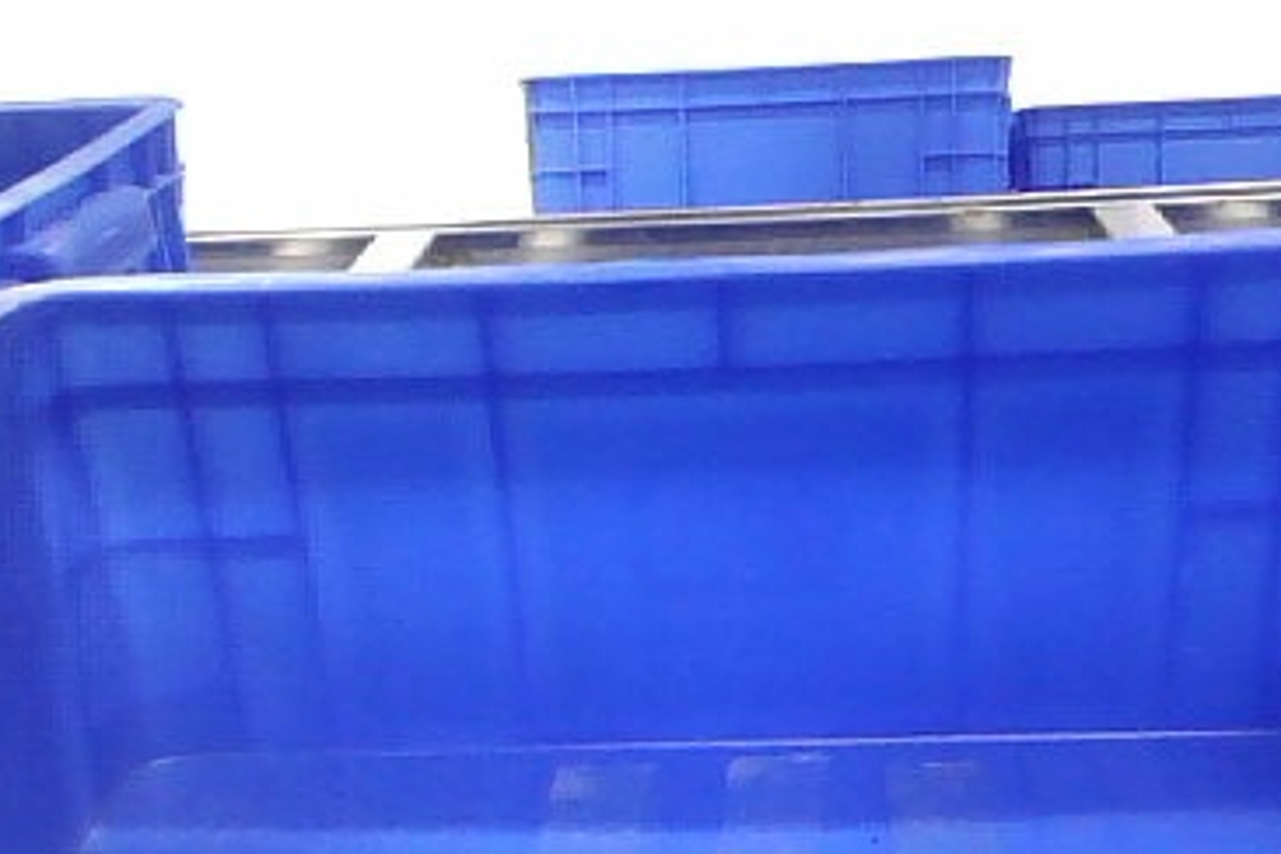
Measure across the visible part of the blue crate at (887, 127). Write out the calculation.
Physical size ≈ 40.0 cm
Opposite edges: (532, 147), (1007, 125)
Size in pixels = sqrt((1007 - 532)^2 + (147 - 125)^2) = 476 px
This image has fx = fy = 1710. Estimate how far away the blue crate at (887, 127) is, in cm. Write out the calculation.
Distance from the camera = focal length * physical size / size in pixels = 1710 * 40.0 / 476 = 143.7 cm
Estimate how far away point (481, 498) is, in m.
0.51
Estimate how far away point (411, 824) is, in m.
0.51
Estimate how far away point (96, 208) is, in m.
0.68
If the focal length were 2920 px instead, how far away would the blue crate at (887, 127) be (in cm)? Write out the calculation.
Distance from the camera = focal length * physical size / size in pixels = 2920 * 40.0 / 476 = 245.4 cm
